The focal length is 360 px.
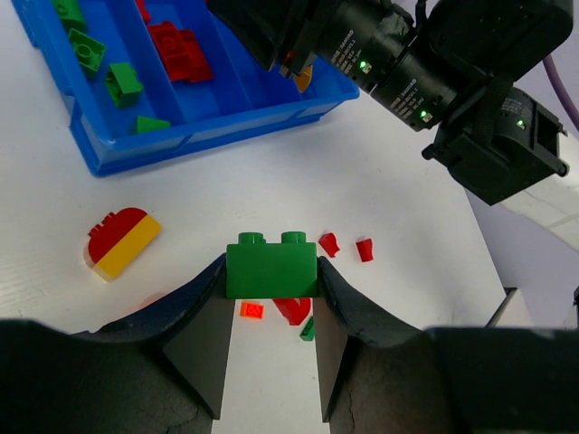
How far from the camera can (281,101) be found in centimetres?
47.0

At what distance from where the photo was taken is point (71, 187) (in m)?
0.33

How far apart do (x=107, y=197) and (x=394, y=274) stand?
43.5 centimetres

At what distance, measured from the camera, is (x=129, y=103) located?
360 millimetres

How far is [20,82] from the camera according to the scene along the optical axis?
0.32 metres

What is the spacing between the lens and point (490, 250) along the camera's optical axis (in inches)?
32.60

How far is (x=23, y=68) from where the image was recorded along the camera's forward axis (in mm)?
325

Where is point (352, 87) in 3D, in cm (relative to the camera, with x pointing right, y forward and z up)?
(8.7, 48.1, 18.0)

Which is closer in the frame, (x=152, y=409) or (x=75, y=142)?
(x=152, y=409)

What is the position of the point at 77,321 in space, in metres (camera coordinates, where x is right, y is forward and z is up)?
(-0.184, 0.306, -0.089)

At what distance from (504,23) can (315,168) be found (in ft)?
1.09

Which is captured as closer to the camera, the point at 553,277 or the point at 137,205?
the point at 137,205

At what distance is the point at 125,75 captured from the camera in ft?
1.12

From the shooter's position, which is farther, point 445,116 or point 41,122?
point 41,122

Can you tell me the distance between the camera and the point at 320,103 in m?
0.43

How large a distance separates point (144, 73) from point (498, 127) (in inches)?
13.15

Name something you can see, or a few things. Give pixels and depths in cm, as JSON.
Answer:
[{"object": "green brick", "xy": [271, 265], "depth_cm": 12.3}]

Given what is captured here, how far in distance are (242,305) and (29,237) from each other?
0.701ft
